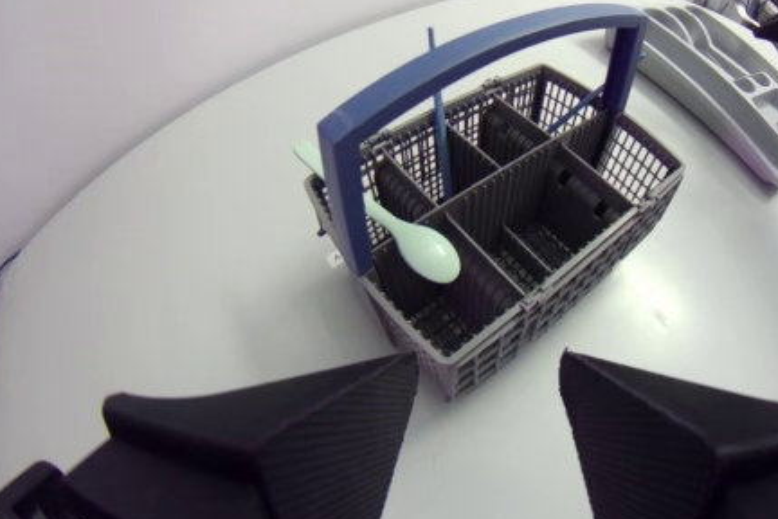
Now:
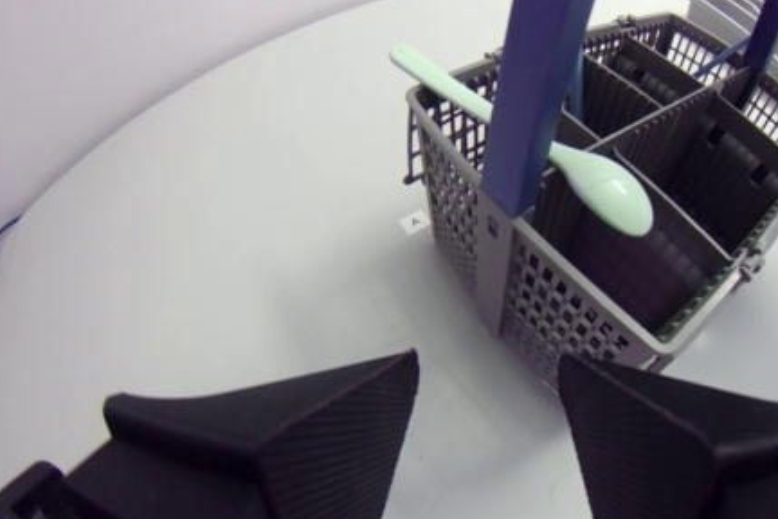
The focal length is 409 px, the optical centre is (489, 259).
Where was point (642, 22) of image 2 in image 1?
[512, 79]
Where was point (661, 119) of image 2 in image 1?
[500, 177]
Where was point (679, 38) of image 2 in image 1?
[551, 86]
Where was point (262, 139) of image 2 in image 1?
[221, 188]
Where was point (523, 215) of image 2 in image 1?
[365, 275]
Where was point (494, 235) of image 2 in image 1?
[357, 283]
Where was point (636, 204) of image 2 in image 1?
[451, 261]
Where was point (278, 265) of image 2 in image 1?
[237, 295]
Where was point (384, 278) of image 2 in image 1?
[314, 303]
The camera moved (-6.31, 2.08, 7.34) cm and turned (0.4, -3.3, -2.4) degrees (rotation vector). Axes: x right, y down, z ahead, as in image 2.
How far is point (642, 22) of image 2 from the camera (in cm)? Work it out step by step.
Match in image 1: (512, 79)
Lens distortion: too large to triangulate
Depth ≈ 22.8 cm
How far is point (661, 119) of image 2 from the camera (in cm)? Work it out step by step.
Match in image 1: (500, 177)
Lens distortion: too large to triangulate
Depth ≈ 17.4 cm
